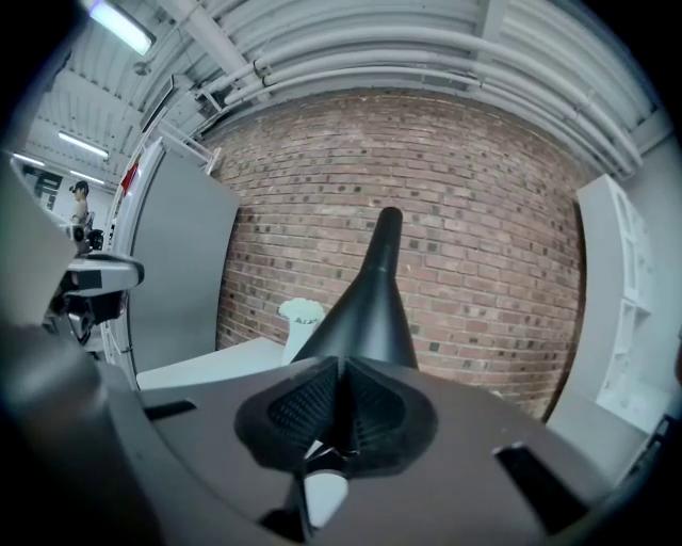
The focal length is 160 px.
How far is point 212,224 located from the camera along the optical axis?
26.66 inches

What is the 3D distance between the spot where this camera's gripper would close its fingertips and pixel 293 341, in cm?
37.2

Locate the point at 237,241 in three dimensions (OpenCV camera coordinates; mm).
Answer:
(-640, -204, 872)

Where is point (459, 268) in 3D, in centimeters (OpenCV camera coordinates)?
(49.7, -2.8, 59.0)

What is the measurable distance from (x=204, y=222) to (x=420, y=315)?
3.572 ft

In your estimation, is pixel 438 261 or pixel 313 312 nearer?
pixel 313 312

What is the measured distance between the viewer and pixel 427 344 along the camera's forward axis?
0.60 m

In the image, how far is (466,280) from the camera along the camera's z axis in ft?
1.90

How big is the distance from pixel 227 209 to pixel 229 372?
79.8 centimetres

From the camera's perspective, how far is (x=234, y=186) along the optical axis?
927 mm

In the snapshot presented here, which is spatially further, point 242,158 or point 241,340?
point 242,158

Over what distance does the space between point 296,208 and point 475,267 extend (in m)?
0.89

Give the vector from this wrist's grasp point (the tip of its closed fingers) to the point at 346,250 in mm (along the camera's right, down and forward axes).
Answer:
(29, -164, 604)

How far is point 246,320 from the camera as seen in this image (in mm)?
820

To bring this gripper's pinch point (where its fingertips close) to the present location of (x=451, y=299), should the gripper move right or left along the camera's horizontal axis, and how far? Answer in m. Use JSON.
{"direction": "right", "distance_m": 0.462}

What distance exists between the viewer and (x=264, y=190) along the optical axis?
85.1 centimetres

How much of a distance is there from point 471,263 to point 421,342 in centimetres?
40.0

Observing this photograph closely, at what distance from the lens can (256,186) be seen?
87.3 centimetres

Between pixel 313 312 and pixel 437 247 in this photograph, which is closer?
pixel 313 312

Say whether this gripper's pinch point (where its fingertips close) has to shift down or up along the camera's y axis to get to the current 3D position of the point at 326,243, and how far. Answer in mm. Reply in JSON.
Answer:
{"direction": "up", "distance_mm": 198}

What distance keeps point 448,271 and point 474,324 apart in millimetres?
263

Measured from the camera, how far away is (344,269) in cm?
70.8

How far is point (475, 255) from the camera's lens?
22.62 inches

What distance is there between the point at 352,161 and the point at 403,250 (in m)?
0.53

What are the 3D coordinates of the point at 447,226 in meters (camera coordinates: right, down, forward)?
(0.456, -0.210, 0.612)

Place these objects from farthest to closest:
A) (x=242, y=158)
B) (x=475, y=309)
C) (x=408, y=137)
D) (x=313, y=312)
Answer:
(x=242, y=158) → (x=408, y=137) → (x=475, y=309) → (x=313, y=312)

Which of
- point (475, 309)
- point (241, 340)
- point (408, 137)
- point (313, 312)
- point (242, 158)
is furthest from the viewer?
point (242, 158)
